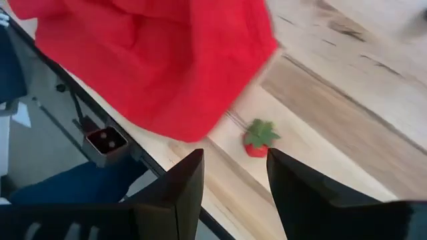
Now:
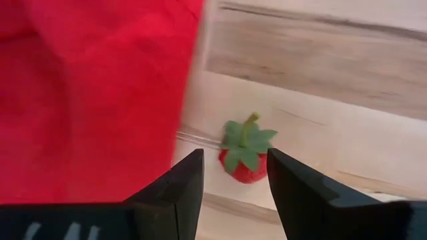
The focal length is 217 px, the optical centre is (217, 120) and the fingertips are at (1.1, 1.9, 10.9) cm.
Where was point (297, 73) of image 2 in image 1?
[310, 112]
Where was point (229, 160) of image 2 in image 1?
[247, 139]
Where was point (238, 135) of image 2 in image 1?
[257, 128]
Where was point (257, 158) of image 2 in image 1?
[262, 146]
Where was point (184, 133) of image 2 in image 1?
[230, 112]
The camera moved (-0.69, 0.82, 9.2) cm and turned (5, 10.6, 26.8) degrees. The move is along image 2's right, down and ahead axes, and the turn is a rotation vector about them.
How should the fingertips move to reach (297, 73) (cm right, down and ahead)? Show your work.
Same point in image 1: (310, 112)
Lens distortion: small
Corrected for the turn = (310, 112) rotated by (-5, -10.6, -26.8) degrees = (258, 101)
Shift in x = 258 - 297 = -39 px
Pixels from centre = 258 - 217 = 41 px
Depth = (focal length · move right - pixels from centre · move ahead) / shift = (217 · (-0.69) - 41 · 9.2) / (-39) = (-149.73 - 377.2) / (-39) = -526.93 / (-39) = 13.5 cm
Right of the camera = (x - centre x) · depth / focal length = (297 - 217) · 13.5 / 217 = 5.0 cm
Down from the camera = (y - centre y) · depth / focal length = (73 - 120) · 13.5 / 217 = -2.9 cm
From the fingertips = (right, down, depth) - fingertips = (5.0, -2.9, 13.5) - (1.1, 1.9, 10.9) = (3.9, -4.8, 2.6) cm
Between the fingers? no
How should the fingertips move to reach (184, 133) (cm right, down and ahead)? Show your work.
Same point in image 1: (230, 112)
Lens distortion: small
Corrected for the turn = (230, 112) rotated by (-5, -10.6, -26.8) degrees = (190, 135)
Shift in x = 190 - 184 = 6 px, too small to triangulate
Estimated depth ≈ 14.8 cm
Right of the camera = (x - centre x) · depth / focal length = (184 - 217) · 14.8 / 217 = -2.3 cm
Down from the camera = (y - centre y) · depth / focal length = (133 - 120) · 14.8 / 217 = 0.9 cm
From the fingertips = (right, down, depth) - fingertips = (-2.3, 0.9, 14.8) - (1.1, 1.9, 10.9) = (-3.4, -1.0, 3.9) cm
Between the fingers? no
